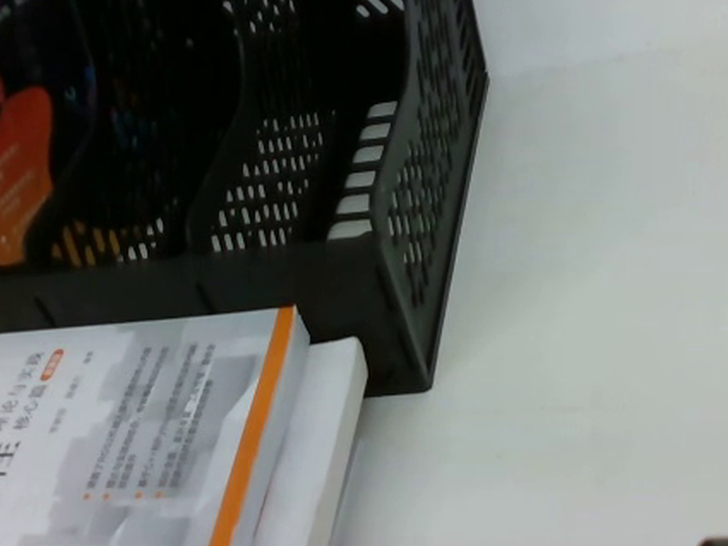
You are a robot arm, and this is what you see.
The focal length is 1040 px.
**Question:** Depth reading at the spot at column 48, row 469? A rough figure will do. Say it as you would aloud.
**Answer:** four hundred fourteen millimetres

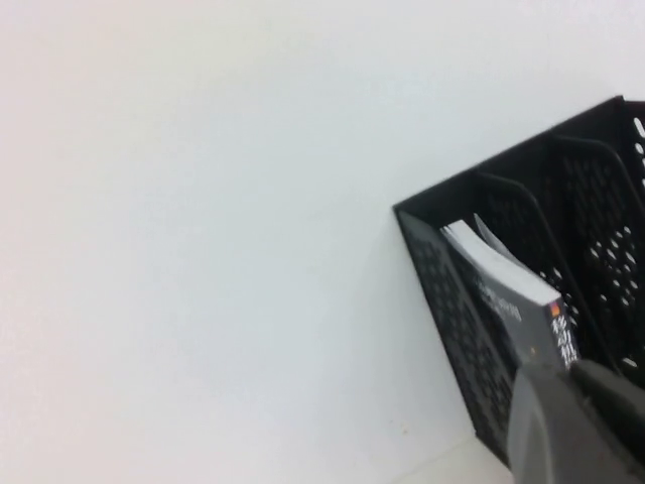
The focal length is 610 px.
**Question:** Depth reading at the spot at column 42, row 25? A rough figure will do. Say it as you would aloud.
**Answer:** four hundred forty-one millimetres

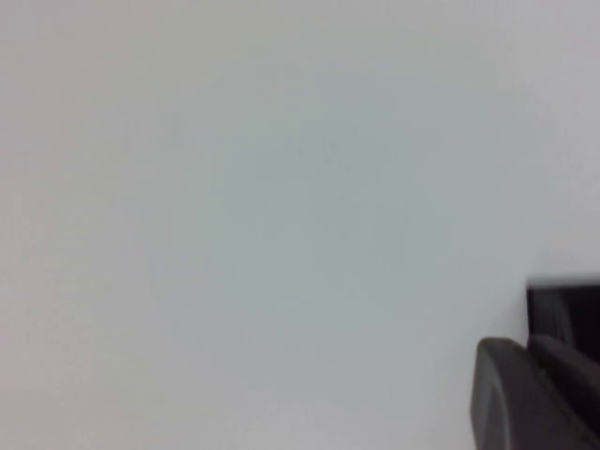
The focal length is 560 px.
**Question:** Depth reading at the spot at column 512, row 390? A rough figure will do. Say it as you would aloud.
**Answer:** eighty-eight millimetres

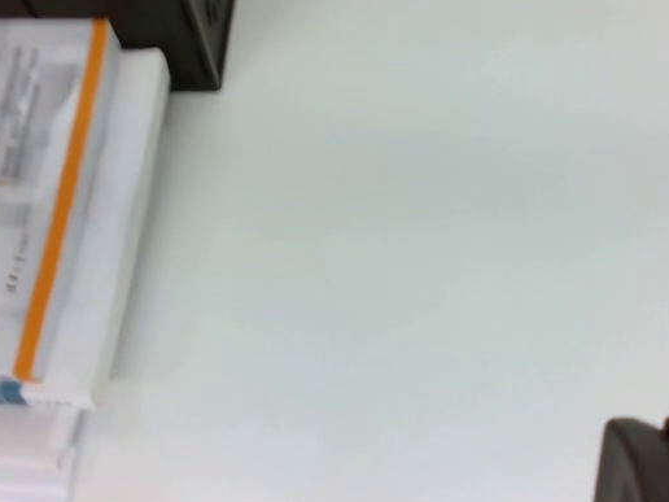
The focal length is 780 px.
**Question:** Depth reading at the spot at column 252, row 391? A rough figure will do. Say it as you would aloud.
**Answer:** three hundred eighty-four millimetres

